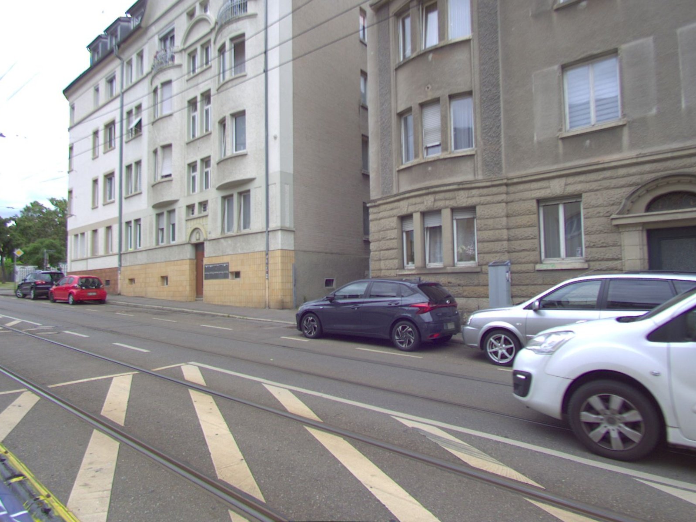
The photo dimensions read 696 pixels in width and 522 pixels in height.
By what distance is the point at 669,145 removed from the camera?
31.7ft

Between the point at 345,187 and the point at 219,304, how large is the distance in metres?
7.60

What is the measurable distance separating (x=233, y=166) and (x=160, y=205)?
6764 millimetres

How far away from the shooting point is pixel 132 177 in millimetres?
24946

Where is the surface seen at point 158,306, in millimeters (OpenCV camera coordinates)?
(-8285, 1905, 18549)

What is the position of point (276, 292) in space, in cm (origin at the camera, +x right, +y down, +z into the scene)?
(-281, 120, 1676)

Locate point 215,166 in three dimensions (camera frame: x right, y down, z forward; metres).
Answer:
(-5.97, -4.16, 19.32)

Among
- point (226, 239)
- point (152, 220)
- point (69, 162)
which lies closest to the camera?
point (226, 239)

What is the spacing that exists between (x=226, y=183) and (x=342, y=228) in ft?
17.9

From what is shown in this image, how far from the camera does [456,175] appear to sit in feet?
40.6

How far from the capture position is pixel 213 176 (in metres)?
19.6

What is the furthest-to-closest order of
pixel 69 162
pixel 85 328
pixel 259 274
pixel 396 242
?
pixel 69 162
pixel 259 274
pixel 396 242
pixel 85 328

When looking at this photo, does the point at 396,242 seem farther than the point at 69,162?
No

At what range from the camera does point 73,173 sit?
3102 cm

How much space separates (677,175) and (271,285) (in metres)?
12.7

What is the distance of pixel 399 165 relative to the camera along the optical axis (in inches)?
538

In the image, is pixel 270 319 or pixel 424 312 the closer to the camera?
pixel 424 312

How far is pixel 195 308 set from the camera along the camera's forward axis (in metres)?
16.7

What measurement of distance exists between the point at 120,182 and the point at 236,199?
1177 centimetres

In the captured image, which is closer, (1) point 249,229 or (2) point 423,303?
(2) point 423,303

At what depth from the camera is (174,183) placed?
21521 millimetres

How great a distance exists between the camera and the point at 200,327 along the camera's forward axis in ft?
37.5

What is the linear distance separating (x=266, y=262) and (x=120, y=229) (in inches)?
536
